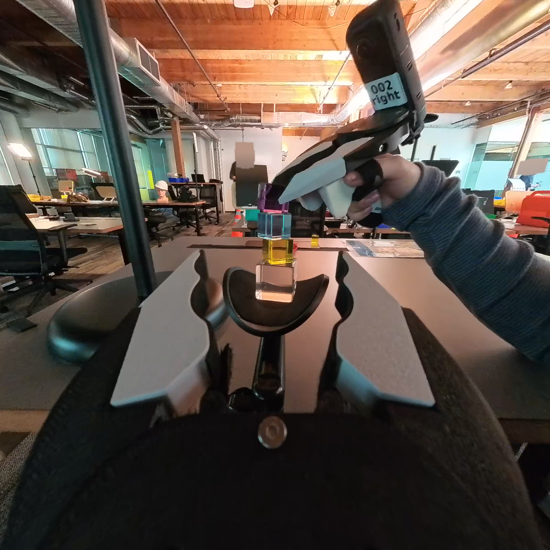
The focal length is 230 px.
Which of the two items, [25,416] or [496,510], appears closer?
[496,510]

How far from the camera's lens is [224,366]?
0.26 meters

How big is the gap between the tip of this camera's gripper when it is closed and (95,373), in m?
0.11

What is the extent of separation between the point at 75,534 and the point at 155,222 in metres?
4.52

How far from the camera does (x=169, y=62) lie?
4780 mm

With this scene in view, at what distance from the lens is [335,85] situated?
16.394 ft

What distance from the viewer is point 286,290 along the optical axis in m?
0.24

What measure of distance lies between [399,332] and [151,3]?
5.43 metres

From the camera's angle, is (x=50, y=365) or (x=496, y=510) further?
(x=50, y=365)

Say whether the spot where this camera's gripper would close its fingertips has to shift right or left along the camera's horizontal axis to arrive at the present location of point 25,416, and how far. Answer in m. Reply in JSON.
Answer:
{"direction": "left", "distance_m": 0.230}

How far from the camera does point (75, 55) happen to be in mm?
4299

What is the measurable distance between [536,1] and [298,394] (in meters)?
4.29

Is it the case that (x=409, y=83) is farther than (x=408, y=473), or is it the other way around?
(x=409, y=83)

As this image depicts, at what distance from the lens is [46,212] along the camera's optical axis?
4.31 meters

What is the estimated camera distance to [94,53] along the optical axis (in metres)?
0.25

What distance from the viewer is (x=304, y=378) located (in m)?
0.25

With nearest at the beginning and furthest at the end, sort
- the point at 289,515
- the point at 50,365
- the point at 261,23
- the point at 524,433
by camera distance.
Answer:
the point at 289,515 < the point at 524,433 < the point at 50,365 < the point at 261,23

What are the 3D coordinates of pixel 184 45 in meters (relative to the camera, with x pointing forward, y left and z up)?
(3.784, 1.487, 3.760)

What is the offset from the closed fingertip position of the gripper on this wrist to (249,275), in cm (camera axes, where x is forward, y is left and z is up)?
(11.6, 3.0, -1.6)

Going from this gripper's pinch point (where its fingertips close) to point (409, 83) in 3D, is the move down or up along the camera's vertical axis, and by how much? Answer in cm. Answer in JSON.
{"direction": "up", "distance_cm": 16.4}

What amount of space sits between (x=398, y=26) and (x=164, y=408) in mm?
306

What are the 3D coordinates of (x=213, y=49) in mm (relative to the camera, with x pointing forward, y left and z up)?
(3776, 1005, 3696)

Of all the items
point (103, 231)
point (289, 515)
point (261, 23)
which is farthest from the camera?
point (261, 23)

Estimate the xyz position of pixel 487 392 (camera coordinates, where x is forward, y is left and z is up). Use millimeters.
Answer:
(235, -216, -119)

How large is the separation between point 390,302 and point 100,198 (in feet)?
19.20

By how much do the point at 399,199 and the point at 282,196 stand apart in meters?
0.15

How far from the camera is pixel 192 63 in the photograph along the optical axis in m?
4.78
